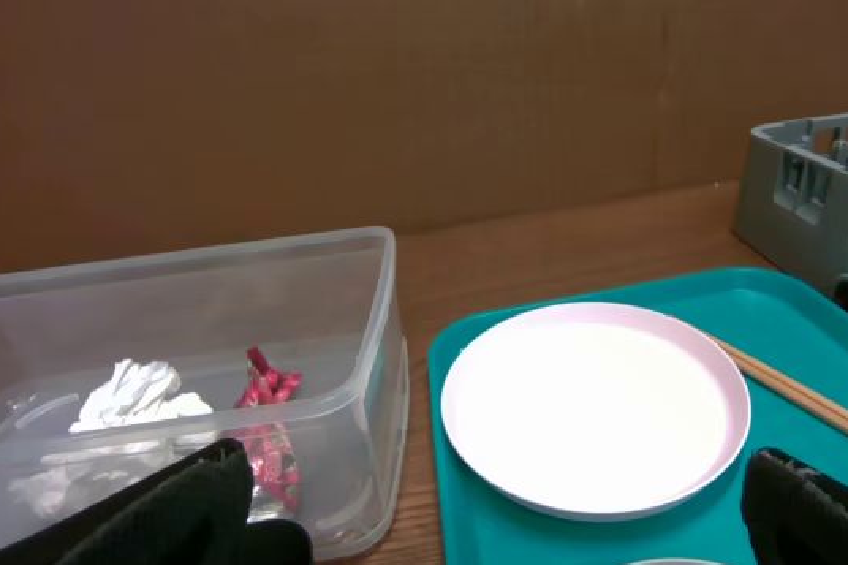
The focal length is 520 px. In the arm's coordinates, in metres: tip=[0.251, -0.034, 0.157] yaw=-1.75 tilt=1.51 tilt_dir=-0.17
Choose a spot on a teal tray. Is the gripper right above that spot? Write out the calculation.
Teal tray: at (749, 306)
Going straight down, the gripper lands: below the image
Gap right in the image ~ 0.189 m
Gap up in the image ~ 0.288 m
Image right, in the arm's axes = (cos(yaw), sin(yaw)) = (cos(-1.75), sin(-1.75)) = (-0.178, -0.984)
Image up, in the arm's axes = (-sin(yaw), cos(yaw)) = (0.984, -0.178)
Move = gap right * image right + gap up * image up = 0.189 * (-0.178, -0.984) + 0.288 * (0.984, -0.178) = (0.250, -0.237) m
New position = tip + move = (0.251, -0.034) + (0.250, -0.237) = (0.501, -0.271) m
Length of the move = sqrt(0.250**2 + (-0.237)**2) = 0.344 m
Lined up (within 0.02 m)? 0.344 >= 0.02, so no
